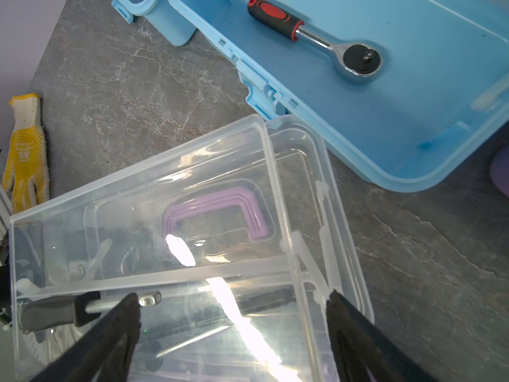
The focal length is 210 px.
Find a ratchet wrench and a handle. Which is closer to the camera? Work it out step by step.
Ratchet wrench: pixel (357, 60), depth ≈ 18.9 cm
Handle: pixel (276, 19), depth ≈ 21.8 cm
Comparison: 18.9 < 21.8
Closer to the camera: ratchet wrench
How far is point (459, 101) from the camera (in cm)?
16.7
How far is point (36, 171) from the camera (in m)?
0.375
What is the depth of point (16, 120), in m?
0.409
